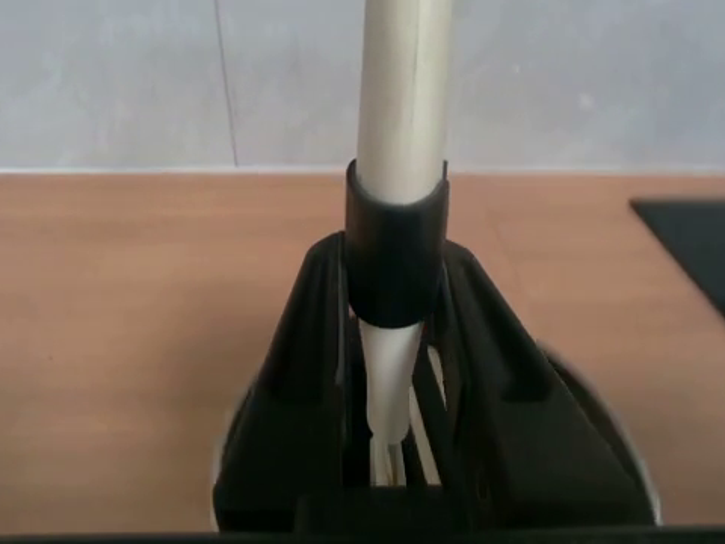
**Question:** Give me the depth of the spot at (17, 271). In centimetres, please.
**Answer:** The depth is 47.0 cm.

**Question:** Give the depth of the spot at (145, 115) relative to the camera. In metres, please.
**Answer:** 0.618 m or so.

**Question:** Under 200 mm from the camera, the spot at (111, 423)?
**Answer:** no

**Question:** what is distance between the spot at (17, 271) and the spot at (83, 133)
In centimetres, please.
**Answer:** The distance is about 23.6 cm.

